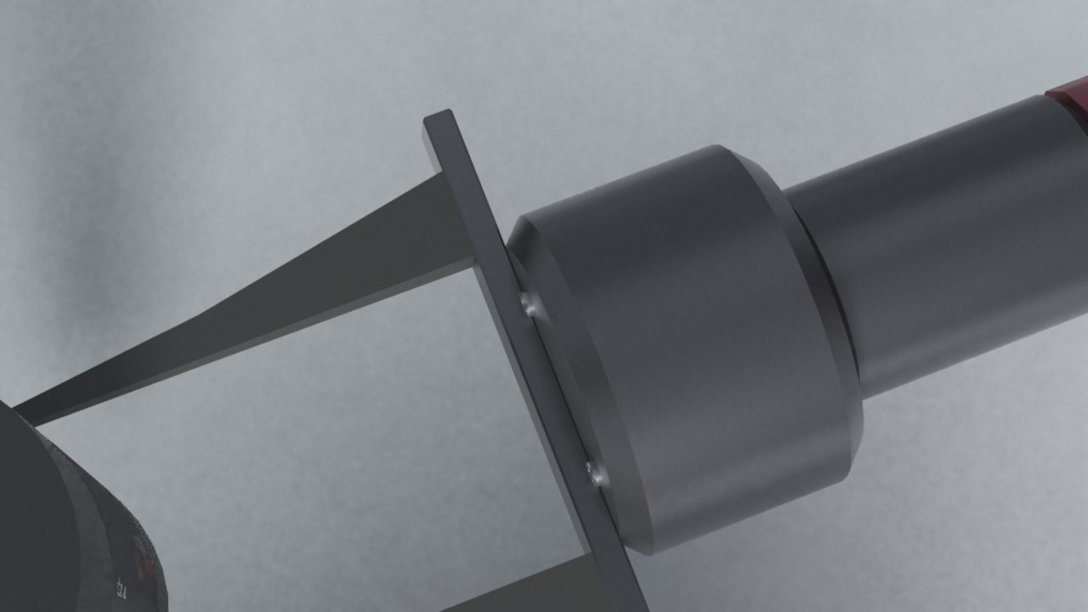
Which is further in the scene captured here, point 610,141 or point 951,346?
point 610,141

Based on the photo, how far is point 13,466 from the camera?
1.075 ft

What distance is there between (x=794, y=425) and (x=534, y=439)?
20.1 cm

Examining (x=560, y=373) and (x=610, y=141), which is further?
(x=610, y=141)

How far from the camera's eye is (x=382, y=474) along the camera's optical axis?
62.1 cm

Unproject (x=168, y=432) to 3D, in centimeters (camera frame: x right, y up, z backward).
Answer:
(-9.9, -3.3, -62.2)

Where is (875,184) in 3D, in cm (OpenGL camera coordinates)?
(6.2, 2.3, -44.6)

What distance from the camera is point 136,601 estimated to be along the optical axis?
0.40 m

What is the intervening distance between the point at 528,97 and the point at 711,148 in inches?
7.34

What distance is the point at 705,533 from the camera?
1.465ft

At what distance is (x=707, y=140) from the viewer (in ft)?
2.06

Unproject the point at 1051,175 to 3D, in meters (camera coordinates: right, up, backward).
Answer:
(0.095, 0.024, -0.443)

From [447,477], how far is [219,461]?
0.06 meters

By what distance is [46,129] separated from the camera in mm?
630

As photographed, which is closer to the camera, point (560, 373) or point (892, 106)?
point (560, 373)

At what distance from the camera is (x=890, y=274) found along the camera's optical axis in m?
0.44

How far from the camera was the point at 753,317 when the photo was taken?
1.383 ft

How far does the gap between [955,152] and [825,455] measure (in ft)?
0.21

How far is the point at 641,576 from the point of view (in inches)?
24.35

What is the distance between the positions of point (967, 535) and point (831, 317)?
21.0 cm

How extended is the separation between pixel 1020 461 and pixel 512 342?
0.22 meters
